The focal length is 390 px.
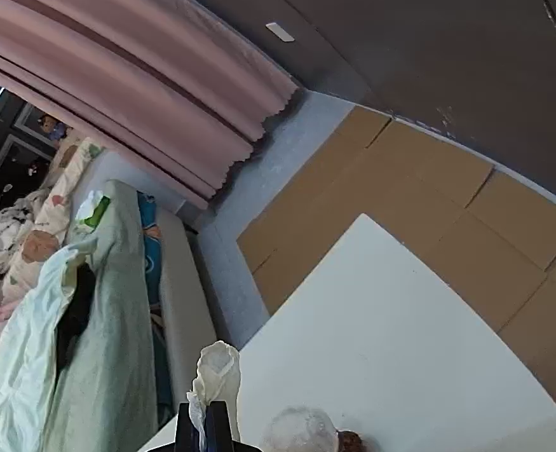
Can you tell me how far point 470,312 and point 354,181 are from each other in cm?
95.8

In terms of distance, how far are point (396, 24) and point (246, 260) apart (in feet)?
2.984

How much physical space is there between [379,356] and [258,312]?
90.8 cm

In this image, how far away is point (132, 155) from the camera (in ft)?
4.937

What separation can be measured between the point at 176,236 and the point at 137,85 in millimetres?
626

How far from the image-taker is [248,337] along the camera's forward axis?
3.561 feet

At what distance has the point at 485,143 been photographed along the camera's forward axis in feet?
2.573

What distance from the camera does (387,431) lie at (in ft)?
0.663

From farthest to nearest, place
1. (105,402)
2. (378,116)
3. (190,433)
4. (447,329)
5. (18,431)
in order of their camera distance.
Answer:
(378,116), (18,431), (105,402), (447,329), (190,433)

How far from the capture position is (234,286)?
129.8 centimetres

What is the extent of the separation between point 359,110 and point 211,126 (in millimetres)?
603

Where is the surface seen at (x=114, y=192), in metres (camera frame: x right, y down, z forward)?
(-0.604, -0.142, 1.387)

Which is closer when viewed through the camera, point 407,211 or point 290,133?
point 407,211

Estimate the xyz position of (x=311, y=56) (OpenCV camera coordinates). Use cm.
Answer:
(13.4, -57.4, 123.8)

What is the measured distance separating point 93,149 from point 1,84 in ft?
1.692

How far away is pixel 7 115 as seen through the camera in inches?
83.68

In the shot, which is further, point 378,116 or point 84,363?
point 378,116

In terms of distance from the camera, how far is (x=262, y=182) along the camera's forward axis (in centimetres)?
156.6

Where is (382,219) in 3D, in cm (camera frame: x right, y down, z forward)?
(26.5, -2.6, 97.7)

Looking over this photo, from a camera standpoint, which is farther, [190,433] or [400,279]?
[400,279]

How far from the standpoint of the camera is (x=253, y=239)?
1.379m

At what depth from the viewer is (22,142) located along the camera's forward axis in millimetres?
2237

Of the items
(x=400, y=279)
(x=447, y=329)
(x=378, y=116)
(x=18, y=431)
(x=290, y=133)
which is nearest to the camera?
(x=447, y=329)
